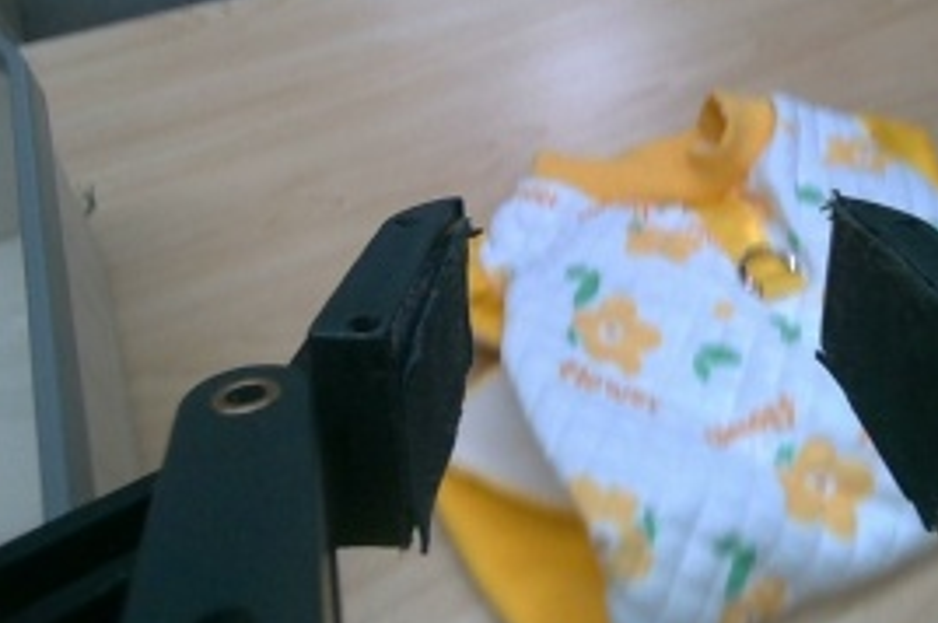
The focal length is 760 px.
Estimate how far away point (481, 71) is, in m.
0.39
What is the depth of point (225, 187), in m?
0.32
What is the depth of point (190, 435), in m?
0.06
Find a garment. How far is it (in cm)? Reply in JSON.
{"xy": [715, 509], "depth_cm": 19.7}
